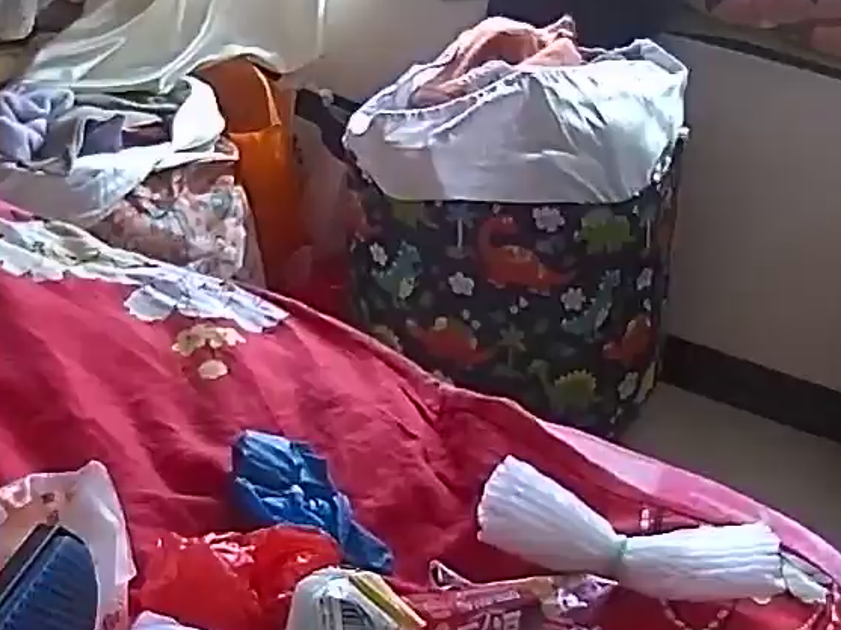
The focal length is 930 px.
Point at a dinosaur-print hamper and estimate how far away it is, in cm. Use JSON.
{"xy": [526, 301], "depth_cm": 133.1}
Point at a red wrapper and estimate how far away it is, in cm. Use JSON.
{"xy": [476, 629], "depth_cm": 31.7}
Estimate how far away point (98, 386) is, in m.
0.488
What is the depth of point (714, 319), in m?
1.676
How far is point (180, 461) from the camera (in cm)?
42.9
